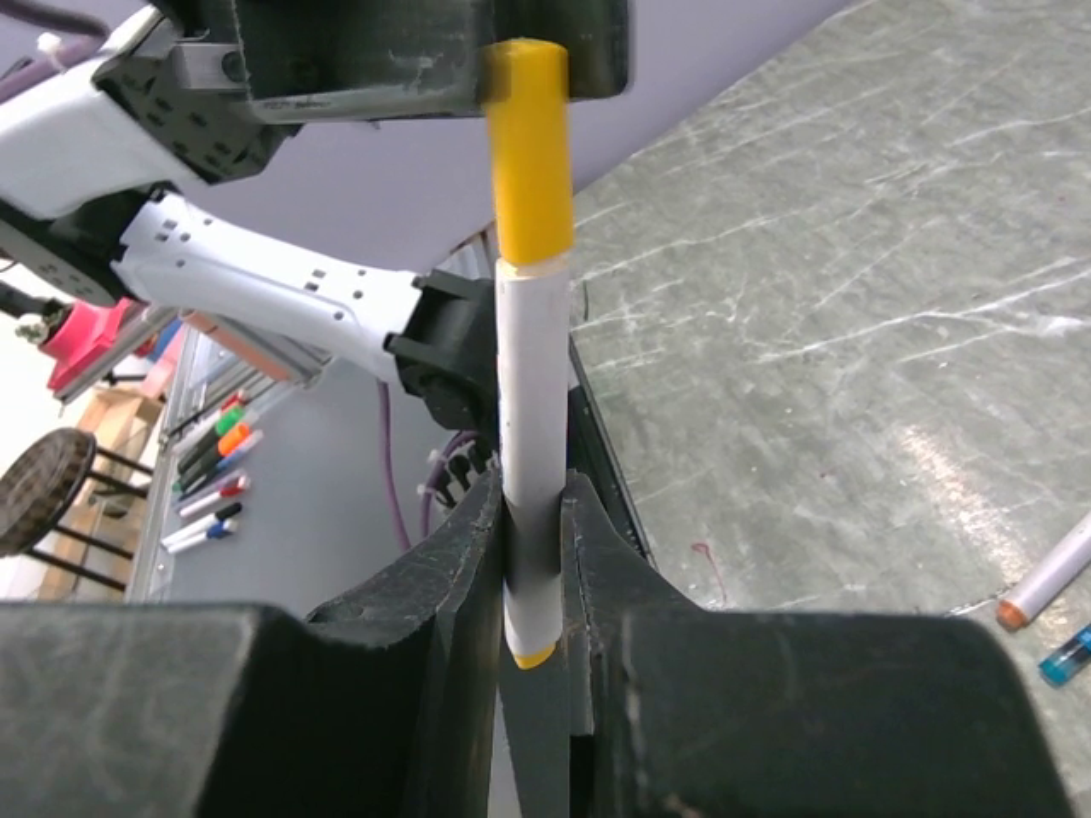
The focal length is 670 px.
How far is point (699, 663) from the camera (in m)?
0.032
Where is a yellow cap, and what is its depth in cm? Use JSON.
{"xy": [529, 154], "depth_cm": 9.8}
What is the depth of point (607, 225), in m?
0.627
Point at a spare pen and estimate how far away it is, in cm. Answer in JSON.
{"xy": [1052, 583], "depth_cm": 30.1}
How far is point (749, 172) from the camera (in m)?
0.558
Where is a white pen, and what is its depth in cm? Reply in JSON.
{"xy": [529, 479], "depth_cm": 12.8}
